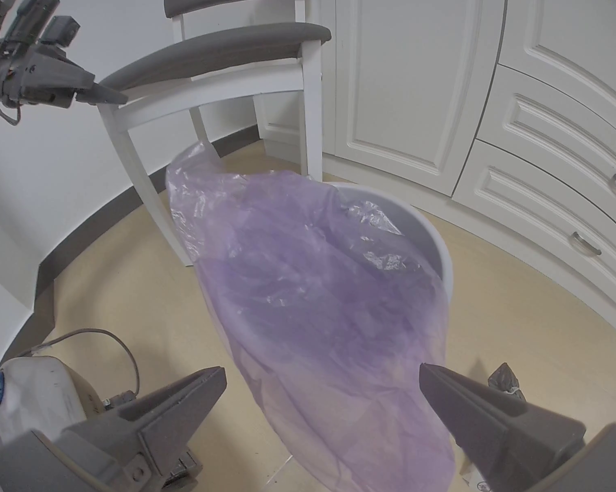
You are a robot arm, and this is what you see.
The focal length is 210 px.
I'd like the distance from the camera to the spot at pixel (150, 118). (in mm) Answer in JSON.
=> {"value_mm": 259}
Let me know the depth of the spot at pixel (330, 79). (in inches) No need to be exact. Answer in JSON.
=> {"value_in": 21}
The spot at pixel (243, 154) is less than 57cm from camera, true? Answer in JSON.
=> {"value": false}
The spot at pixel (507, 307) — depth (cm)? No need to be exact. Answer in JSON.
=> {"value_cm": 36}
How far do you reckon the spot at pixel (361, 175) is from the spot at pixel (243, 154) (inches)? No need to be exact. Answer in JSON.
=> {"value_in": 25}
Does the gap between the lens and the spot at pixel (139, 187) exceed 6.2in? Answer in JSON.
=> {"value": true}
